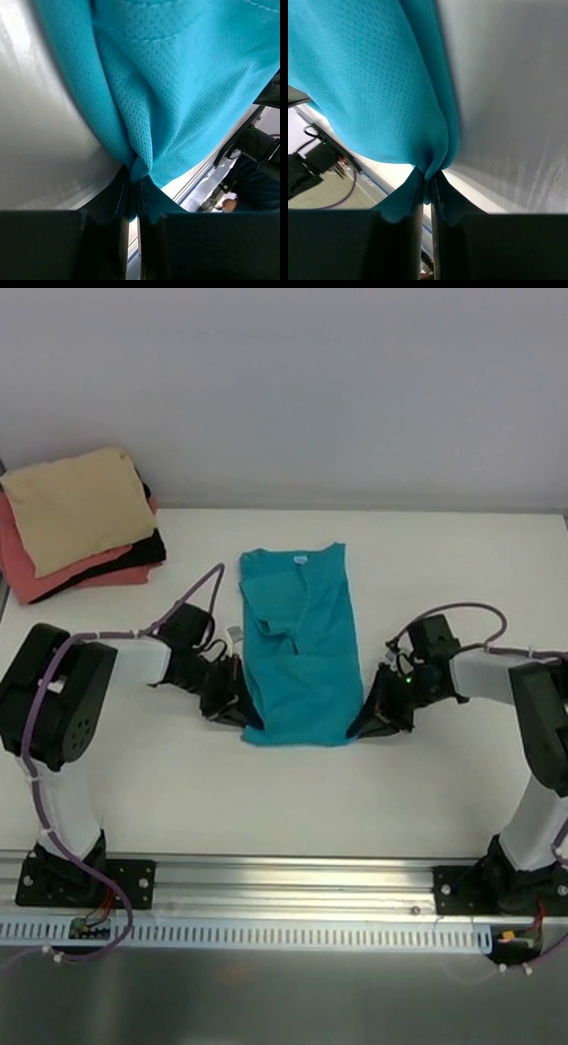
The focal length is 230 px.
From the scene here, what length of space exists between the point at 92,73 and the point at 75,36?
0.047 ft

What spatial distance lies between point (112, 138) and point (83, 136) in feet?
0.047

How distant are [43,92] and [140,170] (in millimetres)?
69

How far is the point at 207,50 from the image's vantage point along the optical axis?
0.389ft

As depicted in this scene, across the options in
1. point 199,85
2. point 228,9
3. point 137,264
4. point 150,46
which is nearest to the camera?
point 150,46

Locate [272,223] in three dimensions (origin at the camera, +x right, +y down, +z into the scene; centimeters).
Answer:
(1.9, 1.2, 3.2)

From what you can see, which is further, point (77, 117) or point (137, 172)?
point (137, 172)

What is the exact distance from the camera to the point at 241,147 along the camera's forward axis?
1.655 feet

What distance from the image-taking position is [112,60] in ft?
0.289

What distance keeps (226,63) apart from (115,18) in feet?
0.275

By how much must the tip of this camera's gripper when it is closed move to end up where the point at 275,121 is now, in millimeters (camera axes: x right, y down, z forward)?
(459, -83, 621)

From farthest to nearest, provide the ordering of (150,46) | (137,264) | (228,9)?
(137,264) > (228,9) > (150,46)

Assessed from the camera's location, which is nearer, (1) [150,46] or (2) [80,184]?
(1) [150,46]

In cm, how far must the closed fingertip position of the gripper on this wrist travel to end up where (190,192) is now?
32.8

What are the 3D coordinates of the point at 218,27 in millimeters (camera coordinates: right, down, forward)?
(39, -56, 114)

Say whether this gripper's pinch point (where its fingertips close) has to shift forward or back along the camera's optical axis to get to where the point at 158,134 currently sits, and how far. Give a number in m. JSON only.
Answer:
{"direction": "back", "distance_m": 0.026}

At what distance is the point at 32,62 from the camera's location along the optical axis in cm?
6.5

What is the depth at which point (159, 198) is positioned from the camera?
90 millimetres

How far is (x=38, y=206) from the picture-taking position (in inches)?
4.06

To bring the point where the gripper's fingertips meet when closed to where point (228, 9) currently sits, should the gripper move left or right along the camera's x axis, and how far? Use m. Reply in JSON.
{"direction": "right", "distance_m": 0.047}

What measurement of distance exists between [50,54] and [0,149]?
33 mm

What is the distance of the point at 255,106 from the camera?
0.511m

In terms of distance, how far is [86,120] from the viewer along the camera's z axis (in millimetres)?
96

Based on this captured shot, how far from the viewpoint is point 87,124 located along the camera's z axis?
0.098 metres

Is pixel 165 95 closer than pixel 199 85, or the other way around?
pixel 165 95

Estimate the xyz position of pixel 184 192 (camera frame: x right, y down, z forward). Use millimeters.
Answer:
(77, 92, 402)

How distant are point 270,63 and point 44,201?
160 mm
